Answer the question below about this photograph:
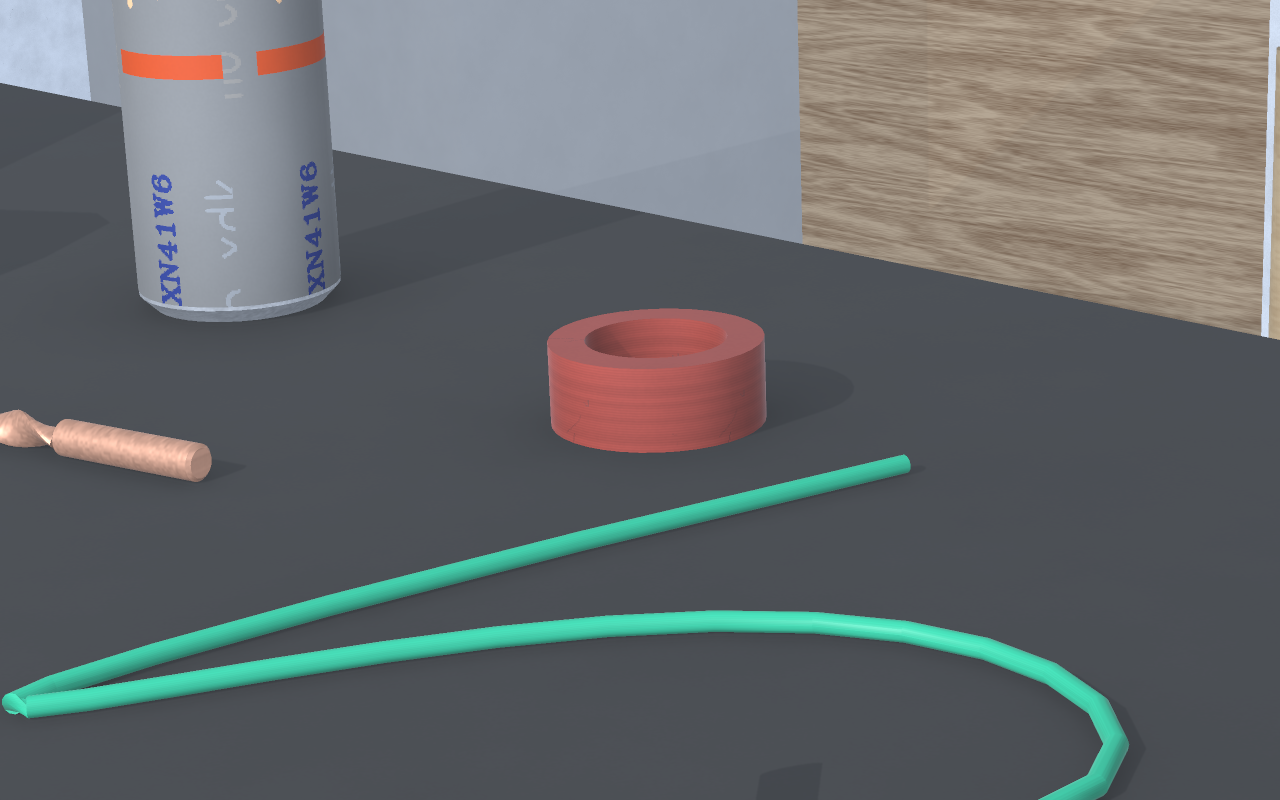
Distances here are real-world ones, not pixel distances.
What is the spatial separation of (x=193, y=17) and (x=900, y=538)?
0.250m

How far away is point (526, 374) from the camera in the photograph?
2.254 ft

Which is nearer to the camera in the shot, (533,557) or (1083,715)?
(1083,715)

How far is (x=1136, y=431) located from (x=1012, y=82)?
349.5cm

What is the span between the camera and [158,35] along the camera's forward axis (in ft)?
2.358

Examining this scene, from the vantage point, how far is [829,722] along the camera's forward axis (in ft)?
1.591

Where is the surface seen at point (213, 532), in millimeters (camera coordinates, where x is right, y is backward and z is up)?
(-87, -588, -27)

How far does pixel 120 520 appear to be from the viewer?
0.597m

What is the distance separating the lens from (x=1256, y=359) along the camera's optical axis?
0.676 m

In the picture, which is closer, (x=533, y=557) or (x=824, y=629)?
(x=824, y=629)

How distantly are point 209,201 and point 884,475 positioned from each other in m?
0.214

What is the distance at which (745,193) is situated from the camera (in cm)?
350.2

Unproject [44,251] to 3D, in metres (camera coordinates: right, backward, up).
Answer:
(-0.170, -0.822, 0.042)

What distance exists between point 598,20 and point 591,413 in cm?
268.2

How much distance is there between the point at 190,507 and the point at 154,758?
128 millimetres

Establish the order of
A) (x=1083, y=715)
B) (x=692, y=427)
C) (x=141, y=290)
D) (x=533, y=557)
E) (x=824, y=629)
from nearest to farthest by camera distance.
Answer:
(x=1083, y=715)
(x=824, y=629)
(x=533, y=557)
(x=692, y=427)
(x=141, y=290)

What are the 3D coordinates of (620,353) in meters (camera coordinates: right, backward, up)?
(-0.004, -0.659, 0.011)

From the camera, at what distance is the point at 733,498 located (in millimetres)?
585

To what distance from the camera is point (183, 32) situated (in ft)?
2.350

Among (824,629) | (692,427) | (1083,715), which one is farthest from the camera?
(692,427)

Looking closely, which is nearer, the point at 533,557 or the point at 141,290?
the point at 533,557

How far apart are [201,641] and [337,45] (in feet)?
9.204

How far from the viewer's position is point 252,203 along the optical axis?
2.395ft
